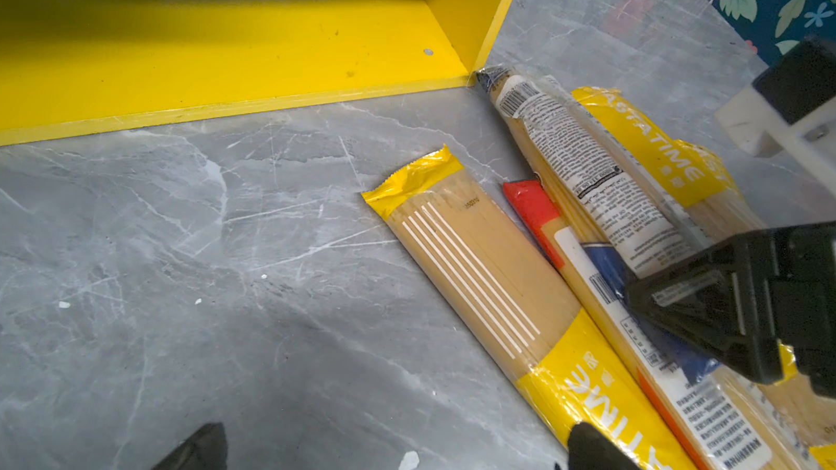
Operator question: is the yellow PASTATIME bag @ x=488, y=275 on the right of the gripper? yes
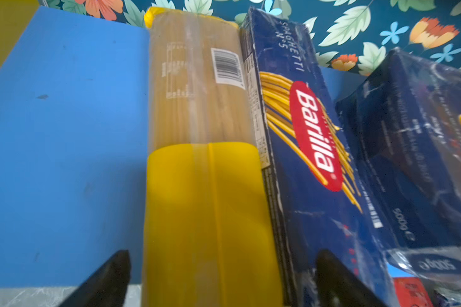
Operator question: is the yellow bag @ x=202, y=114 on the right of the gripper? no
